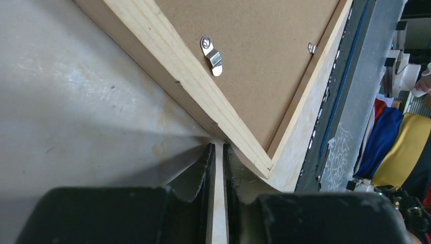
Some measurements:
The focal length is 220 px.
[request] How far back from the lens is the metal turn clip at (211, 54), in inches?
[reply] It's about 4.8 inches away.
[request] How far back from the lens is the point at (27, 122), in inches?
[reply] It's about 3.0 inches away.
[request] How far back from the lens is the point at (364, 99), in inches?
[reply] It's about 22.8 inches away.
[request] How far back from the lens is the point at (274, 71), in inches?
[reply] It's about 7.1 inches away.
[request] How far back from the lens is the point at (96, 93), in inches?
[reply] It's about 3.5 inches away.
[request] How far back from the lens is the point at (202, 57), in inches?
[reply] It's about 4.8 inches away.
